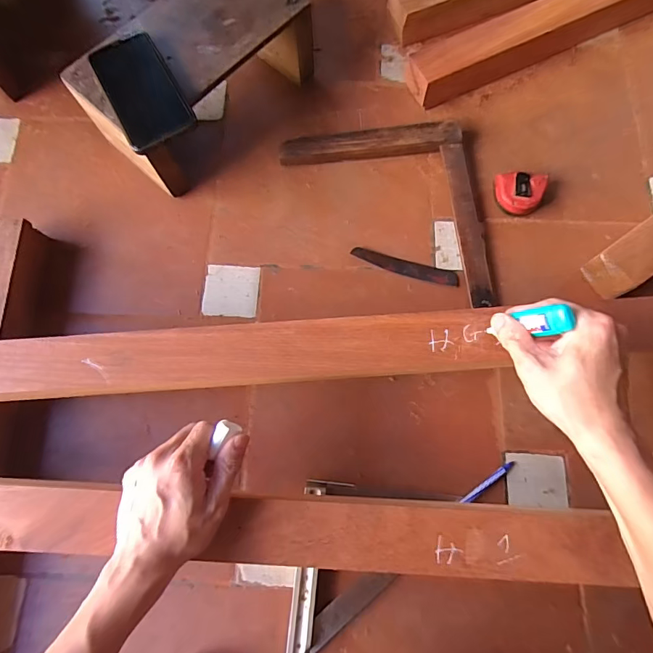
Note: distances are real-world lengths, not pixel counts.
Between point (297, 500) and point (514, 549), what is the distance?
197 mm

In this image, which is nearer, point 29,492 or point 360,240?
point 29,492

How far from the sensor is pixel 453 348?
0.419 m

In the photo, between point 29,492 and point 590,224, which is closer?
point 29,492

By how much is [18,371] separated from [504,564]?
0.491 m

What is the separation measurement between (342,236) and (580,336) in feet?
1.074

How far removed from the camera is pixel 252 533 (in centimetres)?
37.8

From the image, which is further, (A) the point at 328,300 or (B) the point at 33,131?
(B) the point at 33,131

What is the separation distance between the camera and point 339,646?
43.9cm

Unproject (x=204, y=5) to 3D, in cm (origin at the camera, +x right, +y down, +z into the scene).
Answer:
(-15.6, -41.0, 53.6)

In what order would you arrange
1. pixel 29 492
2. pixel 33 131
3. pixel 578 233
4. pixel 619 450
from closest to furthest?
pixel 619 450 → pixel 29 492 → pixel 578 233 → pixel 33 131

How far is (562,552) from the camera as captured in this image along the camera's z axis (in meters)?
0.371

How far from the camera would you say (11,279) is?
0.511 metres

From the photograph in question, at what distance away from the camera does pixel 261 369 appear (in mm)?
420

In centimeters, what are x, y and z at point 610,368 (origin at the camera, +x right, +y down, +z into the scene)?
(21.0, 3.1, 31.0)

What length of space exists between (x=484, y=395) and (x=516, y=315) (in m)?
0.164

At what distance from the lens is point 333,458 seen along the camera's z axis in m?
0.487

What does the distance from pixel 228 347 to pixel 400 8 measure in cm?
55.9

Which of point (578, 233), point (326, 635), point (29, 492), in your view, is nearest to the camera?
point (29, 492)

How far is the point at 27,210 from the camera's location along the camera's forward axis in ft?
1.887

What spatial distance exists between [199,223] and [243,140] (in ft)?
0.499

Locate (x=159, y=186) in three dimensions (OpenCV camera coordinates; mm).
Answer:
(-235, -197, 590)

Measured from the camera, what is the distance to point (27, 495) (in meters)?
0.377
